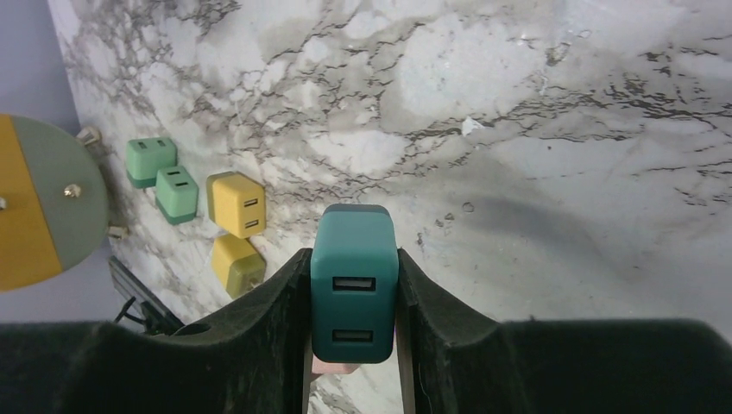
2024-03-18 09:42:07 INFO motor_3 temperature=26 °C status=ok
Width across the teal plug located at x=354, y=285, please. 2.5cm
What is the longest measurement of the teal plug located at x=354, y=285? 5.4cm
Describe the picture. A black gripper holds a teal block with two slots above a white and grey marbled surface, with green and yellow blocks and a round orange and grey object to the left.
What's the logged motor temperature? The logged motor temperature is 26 °C.
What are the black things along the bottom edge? Gripper fingers
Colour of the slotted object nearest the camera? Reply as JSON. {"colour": "teal"}
